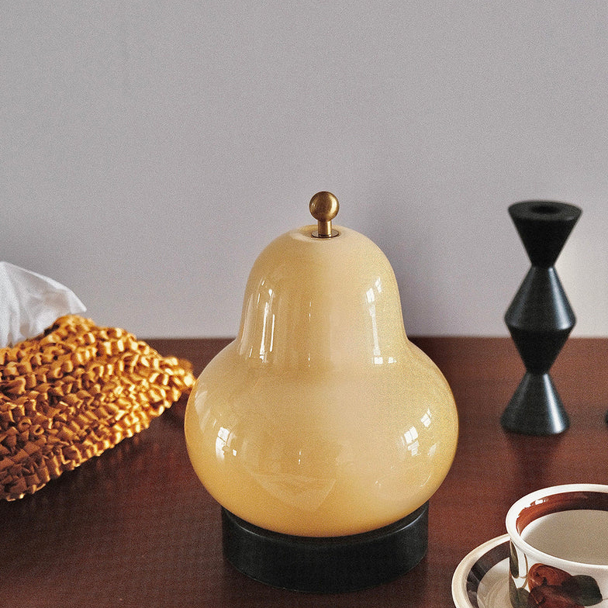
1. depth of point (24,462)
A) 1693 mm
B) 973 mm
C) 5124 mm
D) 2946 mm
B
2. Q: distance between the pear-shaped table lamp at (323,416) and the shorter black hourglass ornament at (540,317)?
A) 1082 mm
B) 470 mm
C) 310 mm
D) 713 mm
C
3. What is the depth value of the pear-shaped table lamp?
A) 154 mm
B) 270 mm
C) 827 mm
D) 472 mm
C
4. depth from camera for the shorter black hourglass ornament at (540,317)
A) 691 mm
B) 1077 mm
B
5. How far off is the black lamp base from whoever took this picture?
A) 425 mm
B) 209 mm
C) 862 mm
C
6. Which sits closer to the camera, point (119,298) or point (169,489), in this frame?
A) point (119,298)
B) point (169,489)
B
